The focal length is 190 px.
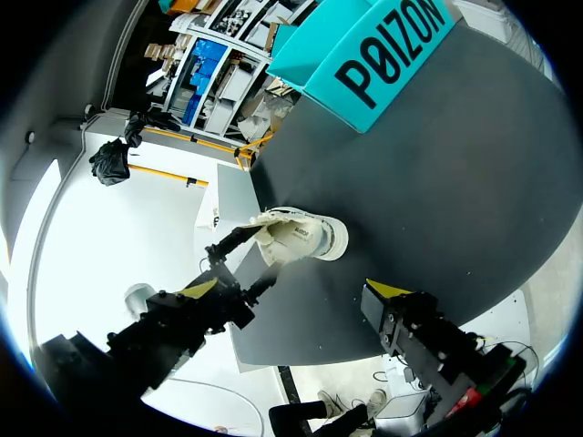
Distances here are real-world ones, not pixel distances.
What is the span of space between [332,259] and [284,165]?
0.308 metres

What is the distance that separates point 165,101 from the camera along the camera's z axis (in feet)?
5.167

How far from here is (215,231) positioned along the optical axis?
1.643 feet

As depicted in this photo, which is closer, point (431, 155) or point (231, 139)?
point (431, 155)

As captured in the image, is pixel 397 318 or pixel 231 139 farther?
pixel 231 139

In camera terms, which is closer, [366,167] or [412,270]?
[412,270]

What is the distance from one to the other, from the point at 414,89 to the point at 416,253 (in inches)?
11.04

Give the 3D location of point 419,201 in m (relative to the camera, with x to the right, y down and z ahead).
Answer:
(0.177, -0.021, 0.228)

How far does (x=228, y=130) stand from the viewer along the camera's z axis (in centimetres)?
234.9

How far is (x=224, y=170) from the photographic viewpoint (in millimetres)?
643

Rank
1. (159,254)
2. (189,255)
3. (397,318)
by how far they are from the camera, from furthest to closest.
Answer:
(189,255) → (159,254) → (397,318)

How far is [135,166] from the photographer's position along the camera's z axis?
1.092m

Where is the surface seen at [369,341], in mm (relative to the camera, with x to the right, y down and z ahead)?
(121, 199, 241)

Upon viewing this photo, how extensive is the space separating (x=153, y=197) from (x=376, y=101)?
1918 millimetres

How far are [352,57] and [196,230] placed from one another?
873mm

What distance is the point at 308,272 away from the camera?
0.383 meters

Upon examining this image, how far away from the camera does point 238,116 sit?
7.581 feet

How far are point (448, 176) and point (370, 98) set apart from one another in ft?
0.588

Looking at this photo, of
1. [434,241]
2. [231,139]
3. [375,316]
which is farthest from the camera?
[231,139]

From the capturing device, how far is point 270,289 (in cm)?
48.4

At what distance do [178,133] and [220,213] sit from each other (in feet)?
6.694

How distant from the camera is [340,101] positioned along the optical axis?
0.844ft

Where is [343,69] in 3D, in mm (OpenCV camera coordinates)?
(74, -216, 213)
